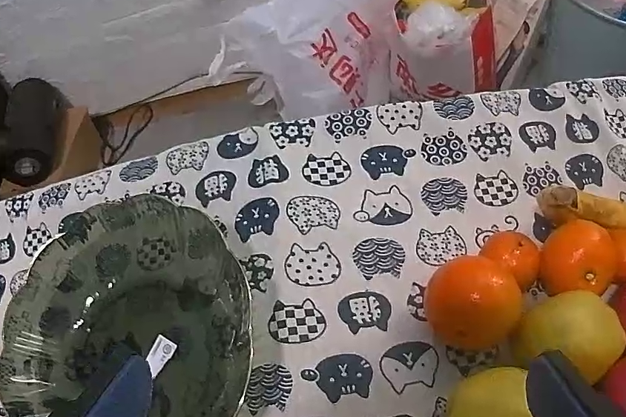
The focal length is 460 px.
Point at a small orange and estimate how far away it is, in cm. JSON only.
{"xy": [472, 298], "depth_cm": 27.5}
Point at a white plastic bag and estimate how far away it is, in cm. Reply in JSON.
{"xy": [311, 41], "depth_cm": 72.0}
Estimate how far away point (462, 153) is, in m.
0.40
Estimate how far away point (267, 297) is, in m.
0.33
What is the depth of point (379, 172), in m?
0.39
